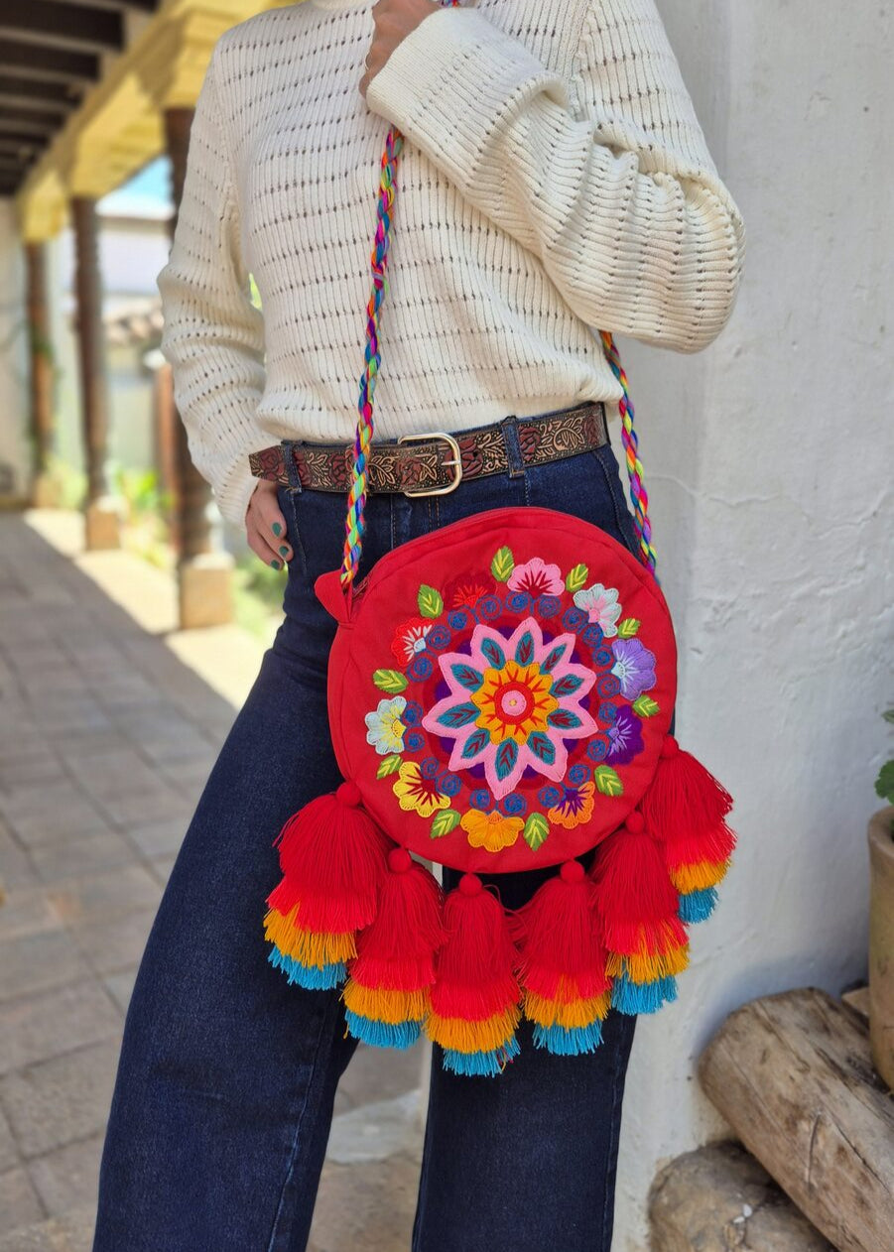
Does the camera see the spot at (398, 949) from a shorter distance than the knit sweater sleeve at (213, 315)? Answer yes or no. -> Yes.
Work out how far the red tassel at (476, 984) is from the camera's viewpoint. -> 1.22 m.
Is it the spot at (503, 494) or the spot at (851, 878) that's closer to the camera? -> Looks like the spot at (503, 494).
